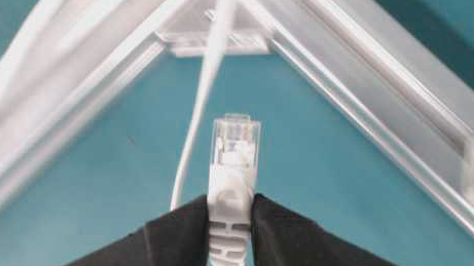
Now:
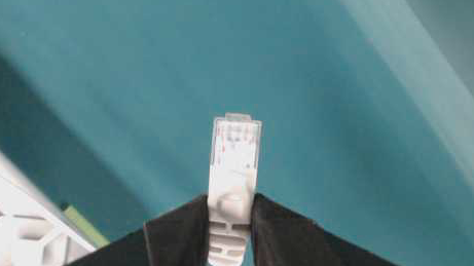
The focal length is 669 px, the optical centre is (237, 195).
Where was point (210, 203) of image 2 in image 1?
moved
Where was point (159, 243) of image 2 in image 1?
on the gripper
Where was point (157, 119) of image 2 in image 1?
out of view
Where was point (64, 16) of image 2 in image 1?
out of view
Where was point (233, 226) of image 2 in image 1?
moved
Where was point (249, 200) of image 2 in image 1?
moved
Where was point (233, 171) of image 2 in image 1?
moved
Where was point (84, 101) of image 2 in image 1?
out of view
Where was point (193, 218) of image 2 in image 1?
on the gripper
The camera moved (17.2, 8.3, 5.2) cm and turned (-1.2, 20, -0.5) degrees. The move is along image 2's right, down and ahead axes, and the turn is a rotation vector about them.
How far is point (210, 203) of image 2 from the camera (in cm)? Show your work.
Same point in image 1: it moved, so can't triangulate
Depth by eye ≈ 15.4 cm
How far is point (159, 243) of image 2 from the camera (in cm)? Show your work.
Same point in image 1: it moves with the camera, so can't triangulate
Depth by eye ≈ 10.9 cm
